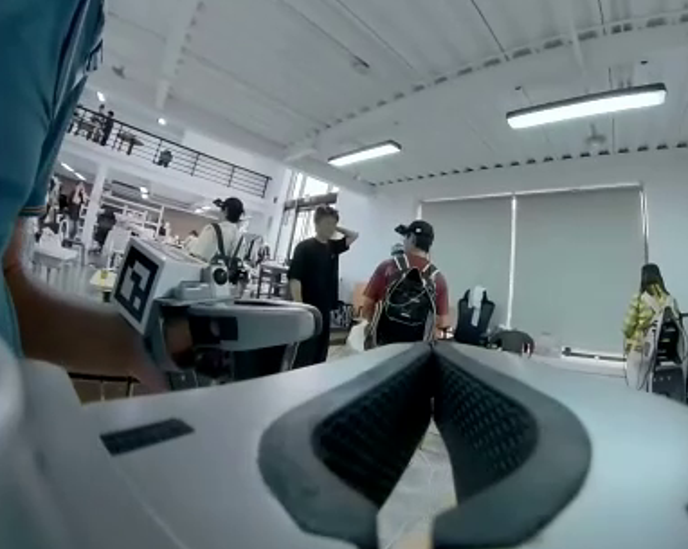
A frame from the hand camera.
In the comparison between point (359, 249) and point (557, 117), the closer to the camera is point (557, 117).
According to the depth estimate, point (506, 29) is 104 centimetres from the camera.
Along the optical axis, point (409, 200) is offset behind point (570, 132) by 258 centimetres.
